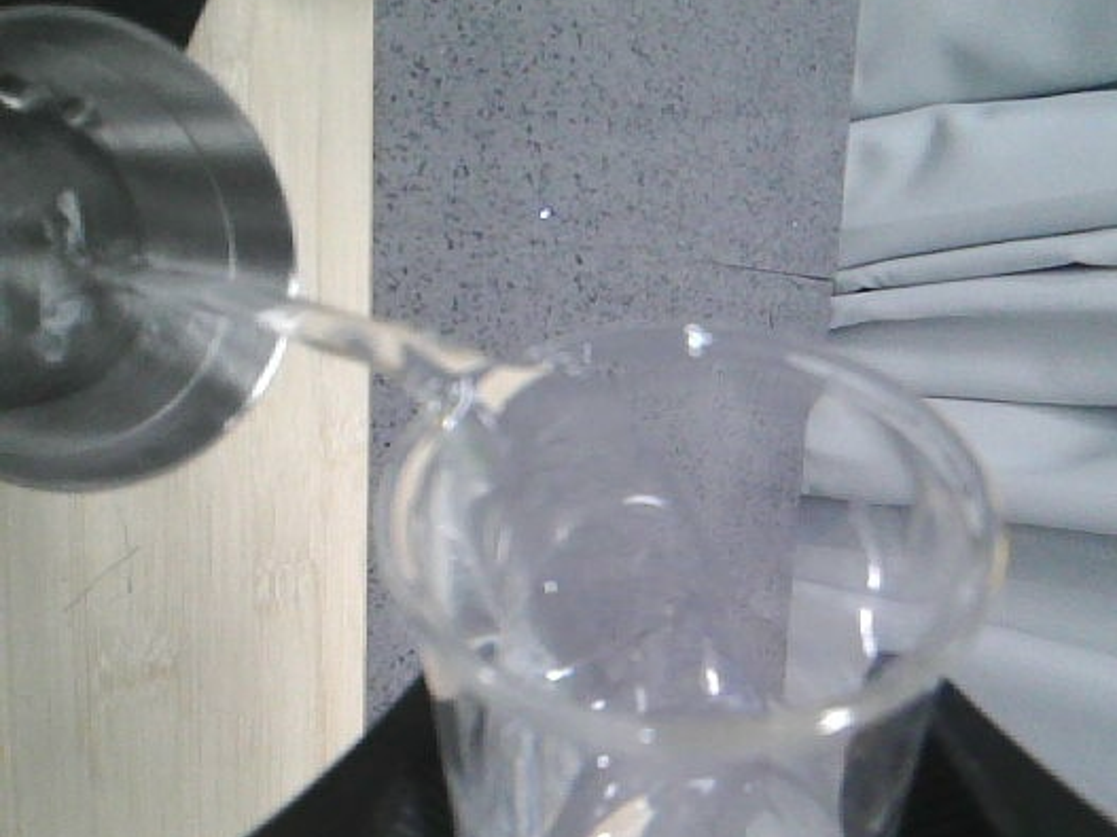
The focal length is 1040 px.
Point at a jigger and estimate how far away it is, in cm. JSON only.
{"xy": [104, 240], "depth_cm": 12.5}
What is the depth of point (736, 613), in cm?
12.6
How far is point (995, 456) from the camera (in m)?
0.517
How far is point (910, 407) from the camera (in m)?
0.482
